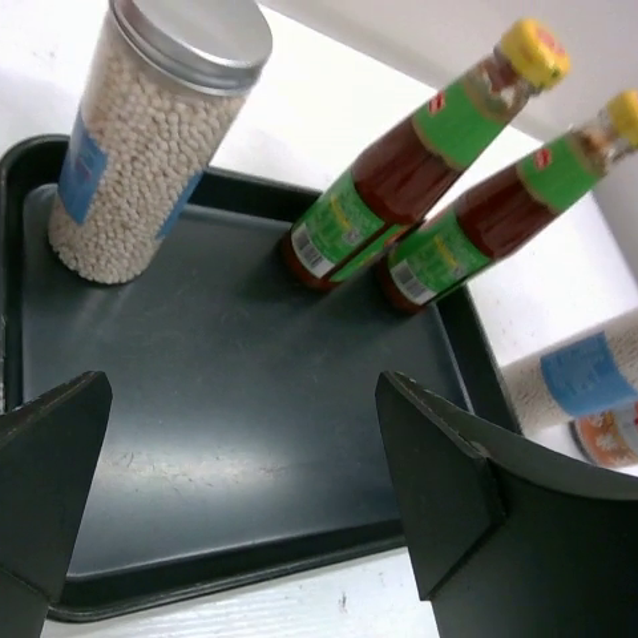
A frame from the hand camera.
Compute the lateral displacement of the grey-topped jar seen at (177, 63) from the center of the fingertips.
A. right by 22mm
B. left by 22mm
B
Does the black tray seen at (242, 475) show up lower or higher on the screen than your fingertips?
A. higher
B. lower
B
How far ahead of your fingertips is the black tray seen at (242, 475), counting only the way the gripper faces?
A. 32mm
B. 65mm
A
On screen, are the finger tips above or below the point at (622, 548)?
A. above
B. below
A
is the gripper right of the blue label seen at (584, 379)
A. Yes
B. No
B
